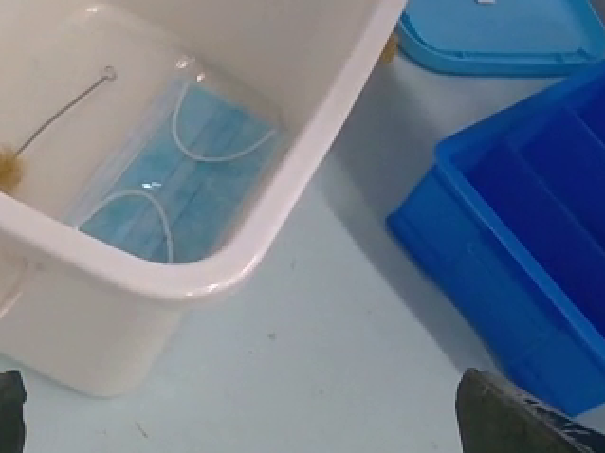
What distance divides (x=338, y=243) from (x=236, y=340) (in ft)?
0.372

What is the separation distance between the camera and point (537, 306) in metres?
0.470

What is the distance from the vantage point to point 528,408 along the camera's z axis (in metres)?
0.116

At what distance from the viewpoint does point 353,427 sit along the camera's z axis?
451 mm

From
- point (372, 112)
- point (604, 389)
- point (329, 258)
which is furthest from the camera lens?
point (372, 112)

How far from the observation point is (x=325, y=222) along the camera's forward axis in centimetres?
53.2

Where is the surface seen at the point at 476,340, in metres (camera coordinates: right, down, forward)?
(0.121, 0.080, 0.522)

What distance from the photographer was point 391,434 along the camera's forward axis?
457mm

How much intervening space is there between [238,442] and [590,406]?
0.741 ft

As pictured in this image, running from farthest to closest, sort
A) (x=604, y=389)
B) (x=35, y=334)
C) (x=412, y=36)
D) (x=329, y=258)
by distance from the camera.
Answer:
(x=412, y=36), (x=329, y=258), (x=604, y=389), (x=35, y=334)

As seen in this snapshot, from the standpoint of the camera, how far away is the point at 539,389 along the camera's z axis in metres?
0.500

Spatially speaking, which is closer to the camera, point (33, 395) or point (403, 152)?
point (33, 395)

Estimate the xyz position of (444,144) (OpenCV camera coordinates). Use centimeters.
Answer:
(9.1, -5.2, 49.3)

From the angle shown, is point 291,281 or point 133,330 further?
point 291,281

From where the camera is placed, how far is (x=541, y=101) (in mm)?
554

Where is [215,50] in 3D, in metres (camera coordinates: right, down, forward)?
(-0.067, -0.132, 0.571)

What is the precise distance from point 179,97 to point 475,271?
9.59 inches

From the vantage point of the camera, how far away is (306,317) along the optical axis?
0.482 meters

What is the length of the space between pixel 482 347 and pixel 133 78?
0.314m

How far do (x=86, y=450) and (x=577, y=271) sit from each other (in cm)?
35.9

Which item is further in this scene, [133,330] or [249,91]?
[249,91]

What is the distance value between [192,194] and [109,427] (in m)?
0.172

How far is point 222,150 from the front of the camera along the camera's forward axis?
0.532 meters
